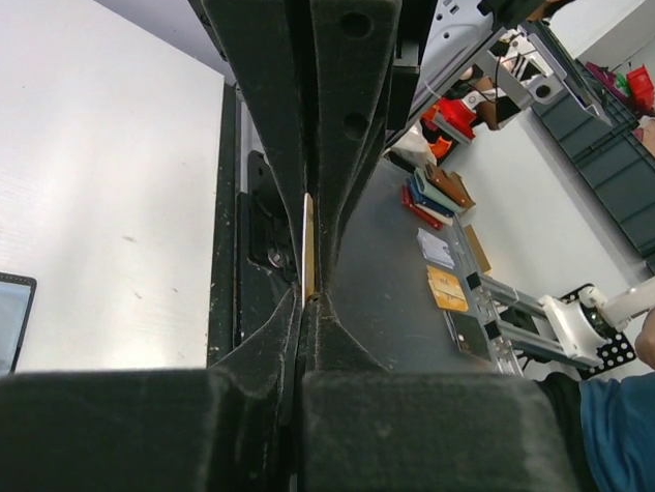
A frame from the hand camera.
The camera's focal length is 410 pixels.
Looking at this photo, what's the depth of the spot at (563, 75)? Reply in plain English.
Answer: The spot at (563, 75) appears at a camera distance of 0.56 m.
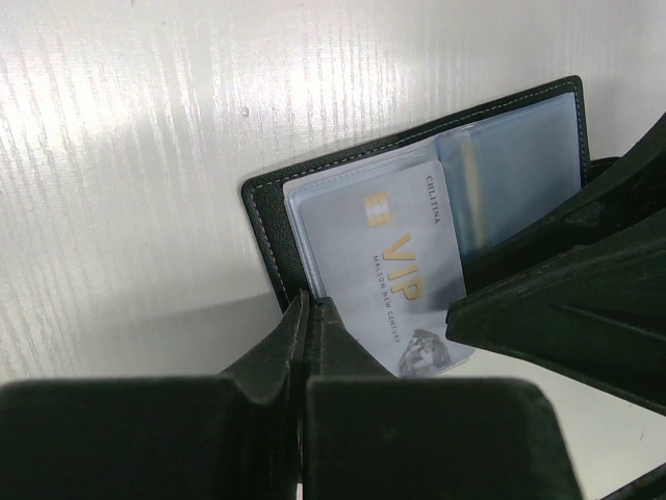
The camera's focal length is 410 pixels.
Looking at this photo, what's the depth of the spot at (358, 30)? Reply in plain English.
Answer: The spot at (358, 30) appears at a camera distance of 0.14 m.
